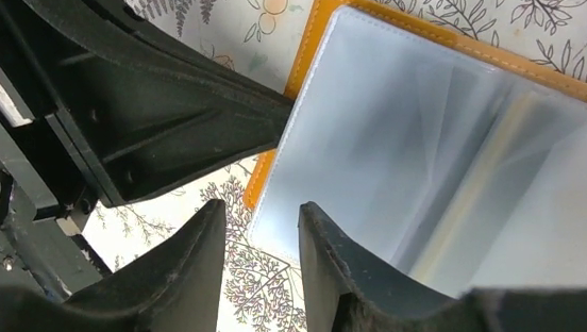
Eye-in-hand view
**Question:** The spot at pixel [484, 65] is how far from the camera?
(A) 148 millimetres (B) 270 millimetres (C) 81 millimetres
**Answer:** A

**Question:** Does the spot at pixel [486, 208] fall at a range of less than 93 millimetres from the camera?
(A) No (B) Yes
**Answer:** A

**Question:** Estimate depth: the spot at pixel [277, 9].
(A) 348 millimetres (B) 198 millimetres (C) 113 millimetres
**Answer:** B

**Question:** Need the closer of the spot at pixel [297, 69] and the spot at pixel [438, 282] to the camera.
(A) the spot at pixel [297, 69] (B) the spot at pixel [438, 282]
**Answer:** B

